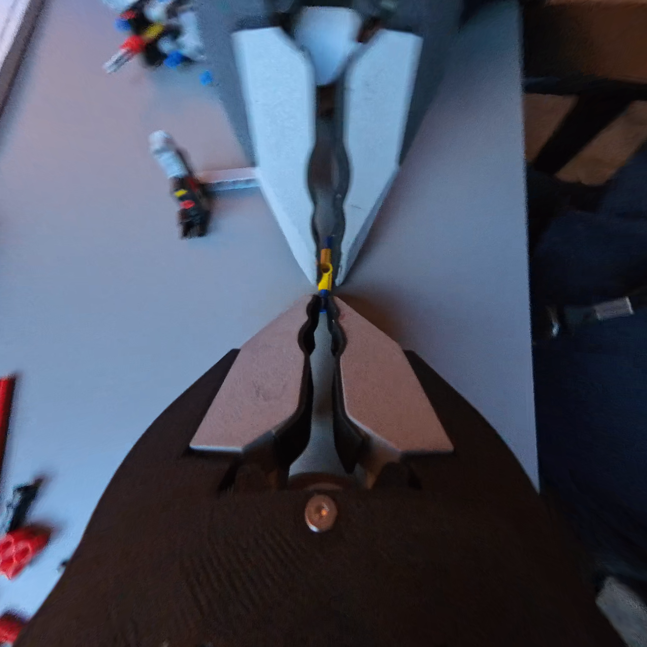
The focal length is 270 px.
Weighing pixel x=27, y=491 against pixel x=153, y=51 for camera distance, the nearer is pixel x=27, y=491.
Weighing pixel x=207, y=165 against pixel x=275, y=344 for camera distance, the nearer is pixel x=275, y=344.
Weighing pixel x=448, y=462 against pixel x=307, y=238 for camera distance, the nearer is pixel x=448, y=462.
Seen from the camera, pixel x=403, y=405 lies at a depth of 7.5 centimetres.
